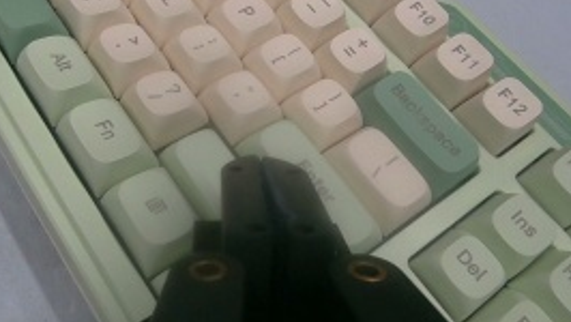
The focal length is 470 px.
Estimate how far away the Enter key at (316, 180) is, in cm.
11.7
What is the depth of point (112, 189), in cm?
10.8
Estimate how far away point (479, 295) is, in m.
0.110
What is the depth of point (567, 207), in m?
0.125
